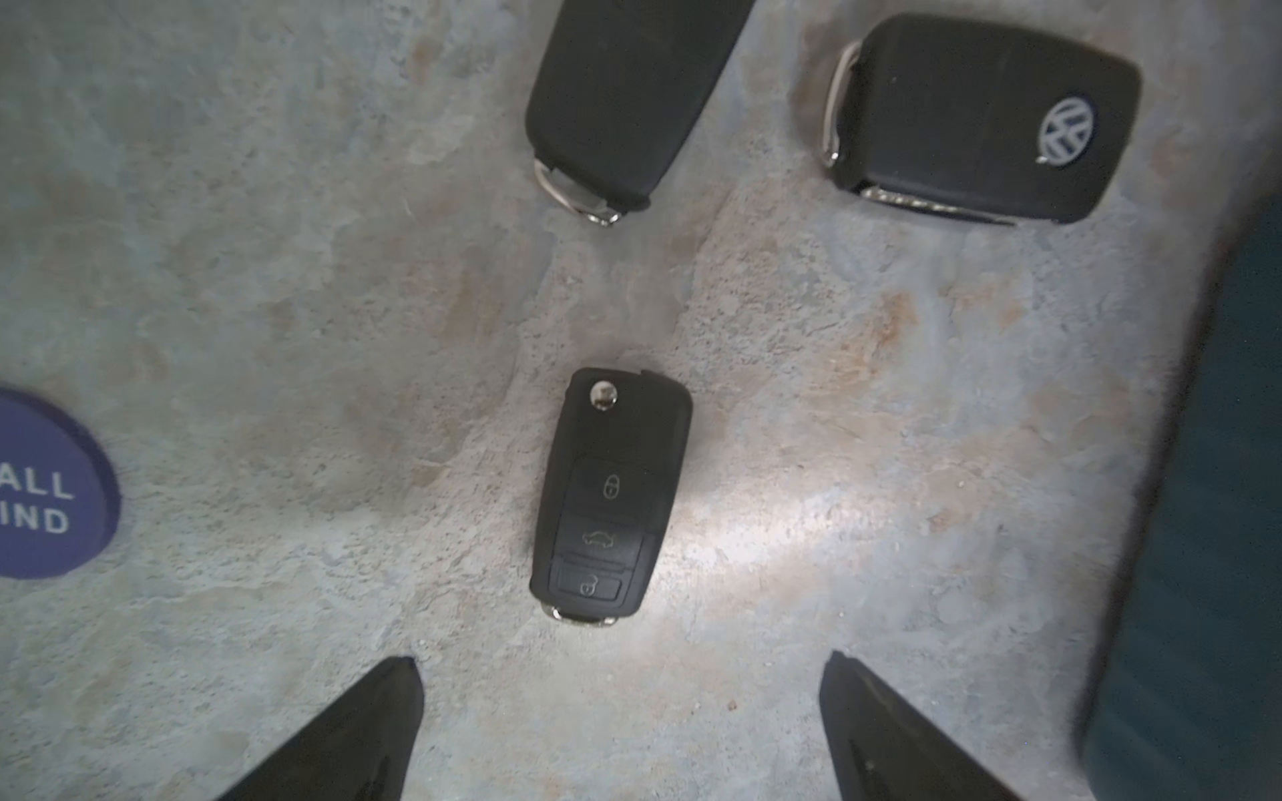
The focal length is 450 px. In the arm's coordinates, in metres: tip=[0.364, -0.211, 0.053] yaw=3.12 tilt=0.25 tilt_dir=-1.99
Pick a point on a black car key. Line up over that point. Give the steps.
Black car key: at (616, 457)
Spot straight below the gripper: (617, 601)
Error right in the picture ≈ 0.000 m
Error up in the picture ≈ 0.037 m
Picture right, in the arm's axes = (cos(yaw), sin(yaw)) = (cos(3.12), sin(3.12)) = (-1.000, 0.022)
Picture up, in the arm's axes = (-sin(yaw), cos(yaw)) = (-0.022, -1.000)
Move = error right × picture right + error up × picture up = 0.000 × (-1.000, 0.022) + 0.037 × (-0.022, -1.000) = (-0.001, -0.037) m
Goal = tip + move = (0.364, -0.211) + (-0.001, -0.037) = (0.363, -0.248) m
Distance to move = √((-0.001)² + (-0.037)²) = 0.037 m
Lined up before the move (within 0.02 m)? 0.037 ≥ 0.02, so no
